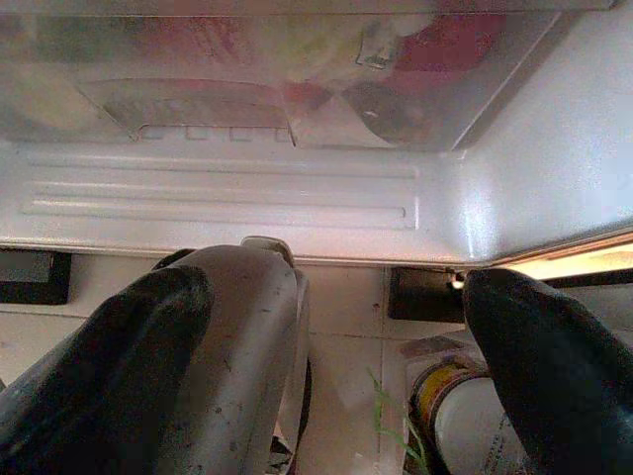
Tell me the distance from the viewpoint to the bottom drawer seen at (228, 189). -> 43.1 centimetres.
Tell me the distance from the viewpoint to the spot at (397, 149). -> 41.7 centimetres.
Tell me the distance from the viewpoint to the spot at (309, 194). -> 42.9 centimetres.
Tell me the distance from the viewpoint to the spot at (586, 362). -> 6.4 centimetres.
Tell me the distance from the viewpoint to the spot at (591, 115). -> 23.2 centimetres.
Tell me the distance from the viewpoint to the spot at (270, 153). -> 42.0 centimetres.
